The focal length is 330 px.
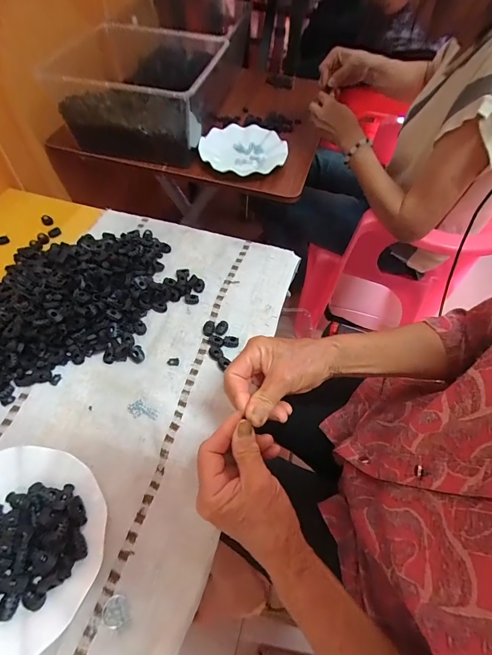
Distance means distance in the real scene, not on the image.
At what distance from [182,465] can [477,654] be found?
0.932 ft

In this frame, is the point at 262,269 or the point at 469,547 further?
the point at 262,269

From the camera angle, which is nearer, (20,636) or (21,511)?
(20,636)

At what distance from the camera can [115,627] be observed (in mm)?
305

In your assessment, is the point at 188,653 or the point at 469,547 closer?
the point at 469,547

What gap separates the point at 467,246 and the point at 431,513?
22.27 inches

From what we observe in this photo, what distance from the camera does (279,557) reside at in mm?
267

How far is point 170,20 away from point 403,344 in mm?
1252

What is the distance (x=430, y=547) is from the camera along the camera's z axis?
26.4 centimetres

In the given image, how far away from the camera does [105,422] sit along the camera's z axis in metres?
0.415

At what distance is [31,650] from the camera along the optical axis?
28.3cm

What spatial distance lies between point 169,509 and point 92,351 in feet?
0.767

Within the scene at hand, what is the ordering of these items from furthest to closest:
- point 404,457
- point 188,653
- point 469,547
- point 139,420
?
point 188,653 > point 139,420 > point 404,457 > point 469,547

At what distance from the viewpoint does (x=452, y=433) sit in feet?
0.924

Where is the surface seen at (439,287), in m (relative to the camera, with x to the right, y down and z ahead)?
(0.492, -0.102, 0.851)

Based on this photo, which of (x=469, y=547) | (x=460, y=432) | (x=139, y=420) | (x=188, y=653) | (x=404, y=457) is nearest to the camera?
(x=469, y=547)

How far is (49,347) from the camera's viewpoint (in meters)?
0.447

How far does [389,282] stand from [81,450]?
2.530ft

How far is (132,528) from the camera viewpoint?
35.2 cm

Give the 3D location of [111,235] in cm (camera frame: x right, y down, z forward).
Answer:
(-24.0, -16.5, 59.8)

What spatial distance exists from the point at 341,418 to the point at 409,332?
0.166 m

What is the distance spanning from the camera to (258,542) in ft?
0.879

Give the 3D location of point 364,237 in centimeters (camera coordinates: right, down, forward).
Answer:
(24.8, -18.9, 70.1)
